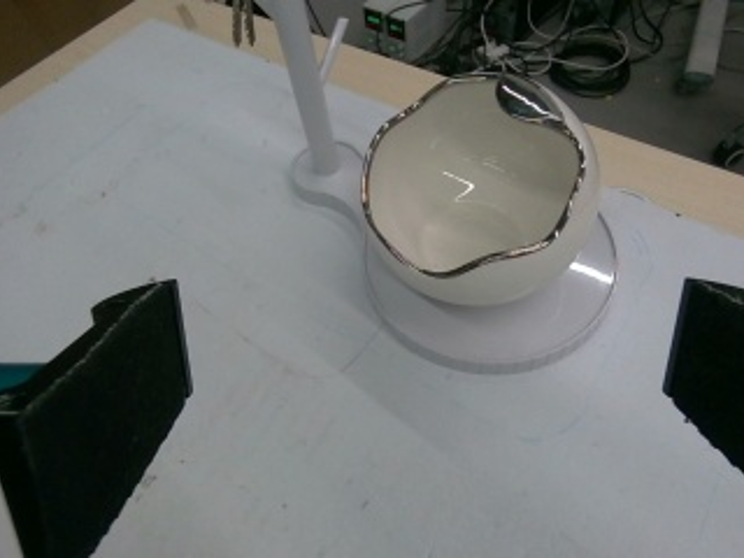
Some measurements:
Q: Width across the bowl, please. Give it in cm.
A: 12.2
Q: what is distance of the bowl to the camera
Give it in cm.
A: 33.9
